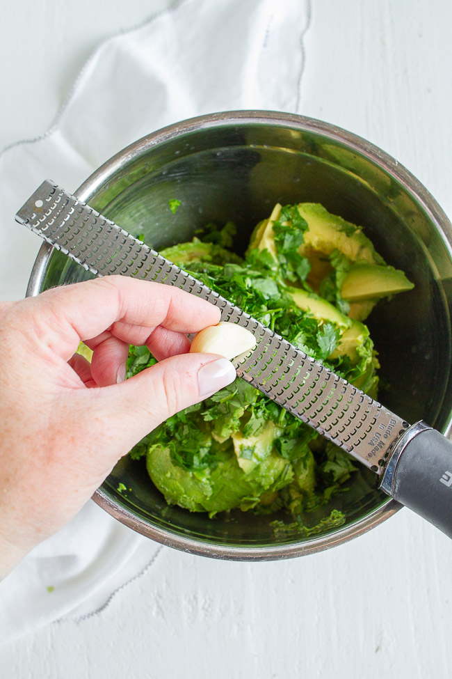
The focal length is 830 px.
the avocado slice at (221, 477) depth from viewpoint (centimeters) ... 40.1
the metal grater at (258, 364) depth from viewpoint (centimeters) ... 37.4
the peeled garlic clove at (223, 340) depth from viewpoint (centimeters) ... 35.9
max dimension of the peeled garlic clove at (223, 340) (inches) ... 1.1
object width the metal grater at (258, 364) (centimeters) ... 2.4
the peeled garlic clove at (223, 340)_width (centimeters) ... 1.6
